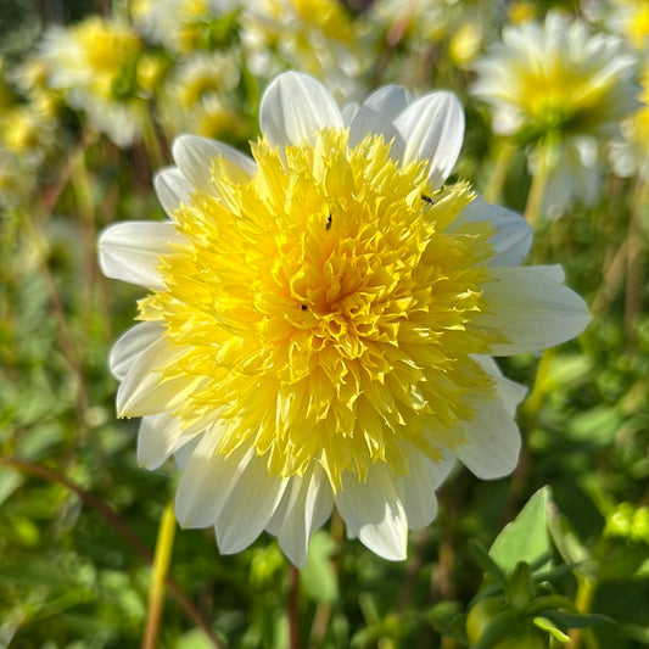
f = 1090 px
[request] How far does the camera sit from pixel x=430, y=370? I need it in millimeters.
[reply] about 219 millimeters
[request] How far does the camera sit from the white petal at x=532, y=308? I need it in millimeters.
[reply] about 226 millimeters
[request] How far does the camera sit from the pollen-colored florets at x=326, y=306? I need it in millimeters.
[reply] about 228 millimeters
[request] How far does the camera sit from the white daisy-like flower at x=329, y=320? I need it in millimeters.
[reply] about 223 millimeters
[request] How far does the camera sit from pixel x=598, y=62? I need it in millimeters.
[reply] about 290 millimeters
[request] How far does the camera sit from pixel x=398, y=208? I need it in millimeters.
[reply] about 219 millimeters
